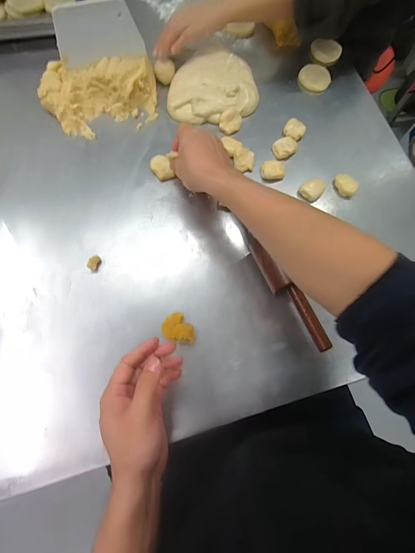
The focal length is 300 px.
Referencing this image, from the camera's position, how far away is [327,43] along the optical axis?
0.657 metres

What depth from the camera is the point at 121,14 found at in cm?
50.8

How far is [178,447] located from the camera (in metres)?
0.394

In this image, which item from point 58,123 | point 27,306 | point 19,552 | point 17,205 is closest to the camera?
point 27,306

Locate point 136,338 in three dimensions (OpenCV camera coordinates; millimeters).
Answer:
(-108, 94, 450)

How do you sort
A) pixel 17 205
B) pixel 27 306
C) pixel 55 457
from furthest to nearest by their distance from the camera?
pixel 17 205, pixel 27 306, pixel 55 457

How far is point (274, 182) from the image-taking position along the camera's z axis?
1.829 feet

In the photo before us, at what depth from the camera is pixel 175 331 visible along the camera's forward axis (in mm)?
438

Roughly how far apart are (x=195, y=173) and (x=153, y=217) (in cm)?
13.1

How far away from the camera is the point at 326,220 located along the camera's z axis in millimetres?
336

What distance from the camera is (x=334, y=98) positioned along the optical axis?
62.6 cm

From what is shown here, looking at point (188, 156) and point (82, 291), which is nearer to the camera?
point (188, 156)

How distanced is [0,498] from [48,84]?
66.6cm

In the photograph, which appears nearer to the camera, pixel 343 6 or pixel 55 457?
pixel 55 457

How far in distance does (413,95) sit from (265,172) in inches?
62.97

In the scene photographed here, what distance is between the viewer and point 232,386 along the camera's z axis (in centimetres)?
43.4

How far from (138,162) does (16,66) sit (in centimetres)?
37.4

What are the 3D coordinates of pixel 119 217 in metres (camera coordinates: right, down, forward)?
(-0.155, -0.103, 0.520)

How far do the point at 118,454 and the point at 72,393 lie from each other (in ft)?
0.549

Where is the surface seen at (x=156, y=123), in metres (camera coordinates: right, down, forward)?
(-0.099, -0.301, 0.581)

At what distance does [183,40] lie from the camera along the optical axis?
56.8cm

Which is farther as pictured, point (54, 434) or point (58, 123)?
point (58, 123)

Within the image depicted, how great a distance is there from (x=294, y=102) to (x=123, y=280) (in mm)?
502
